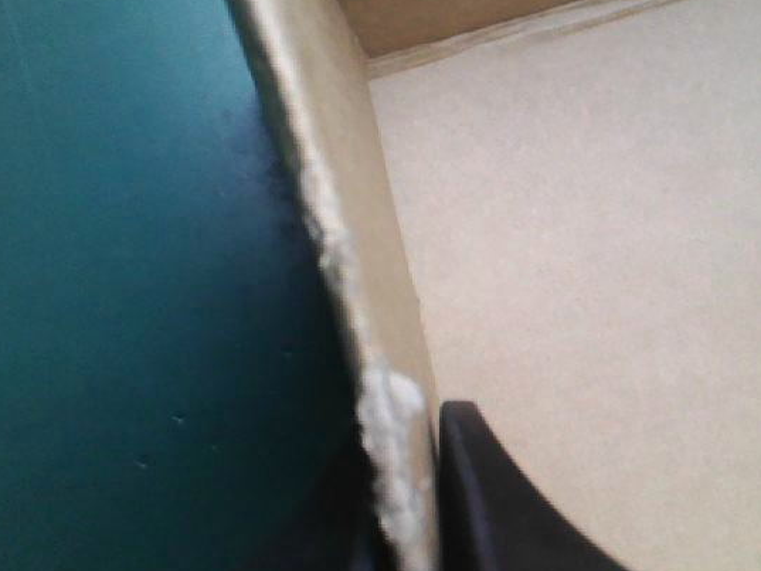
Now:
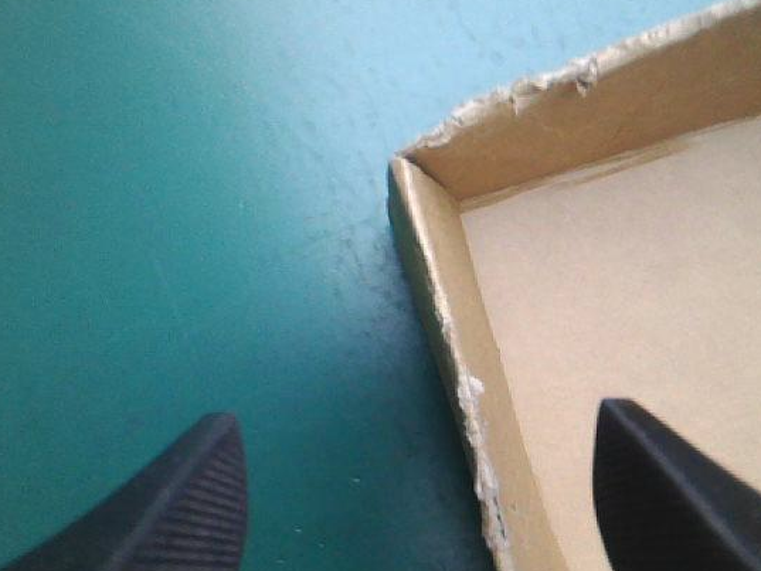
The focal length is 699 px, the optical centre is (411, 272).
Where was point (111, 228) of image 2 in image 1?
out of view
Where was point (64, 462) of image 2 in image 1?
out of view
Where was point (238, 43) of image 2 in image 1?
out of view
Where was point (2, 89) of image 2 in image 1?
out of view
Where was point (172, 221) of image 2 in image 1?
out of view
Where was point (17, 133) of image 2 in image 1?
out of view
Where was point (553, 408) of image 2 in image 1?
[596, 271]
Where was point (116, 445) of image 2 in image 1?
out of view
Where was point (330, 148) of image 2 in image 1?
out of view
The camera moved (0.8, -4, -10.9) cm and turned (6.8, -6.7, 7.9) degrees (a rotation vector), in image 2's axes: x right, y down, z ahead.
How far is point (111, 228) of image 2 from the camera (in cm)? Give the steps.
In image 1: out of view, so can't triangulate
Depth by eye ≈ 28.0 cm
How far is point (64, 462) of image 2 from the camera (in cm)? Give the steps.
In image 1: out of view, so can't triangulate
Depth by eye ≈ 27.3 cm
